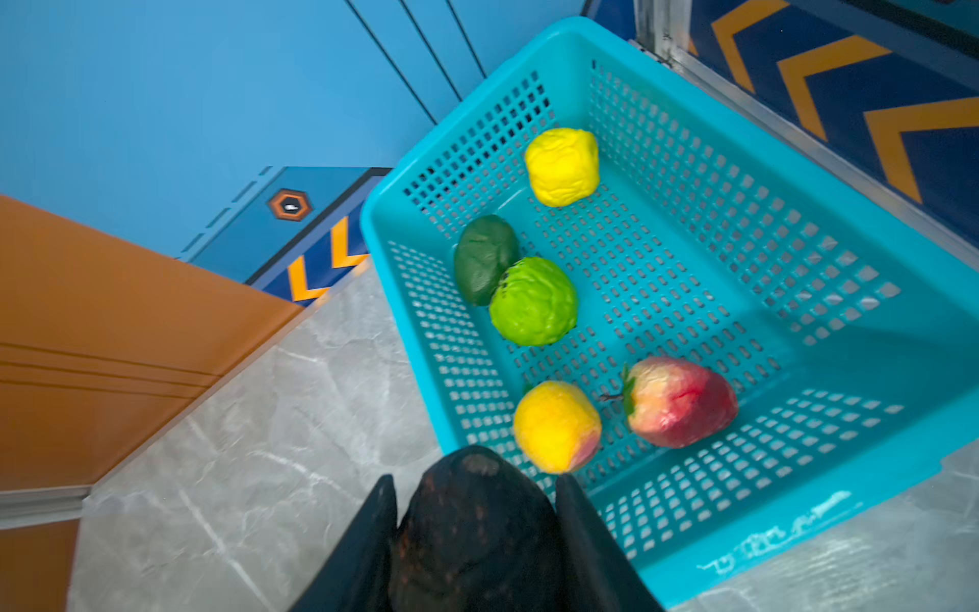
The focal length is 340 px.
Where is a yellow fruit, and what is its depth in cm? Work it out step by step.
Location: (562, 167)
Edges: (528, 173), (598, 159)
Apparent size = sqrt((598 - 528)**2 + (173 - 159)**2) = 71 px
Actual size ~ 6.3 cm
Distance = focal length * actual size / apparent size = 340 * 6.3 / 71 = 30.2 cm
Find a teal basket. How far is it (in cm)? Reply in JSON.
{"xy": [794, 529], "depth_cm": 14.6}
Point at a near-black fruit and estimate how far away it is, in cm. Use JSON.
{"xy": [472, 529], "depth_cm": 6.9}
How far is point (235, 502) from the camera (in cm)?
45.1
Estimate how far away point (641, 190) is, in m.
0.316
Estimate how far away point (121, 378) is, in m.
0.499
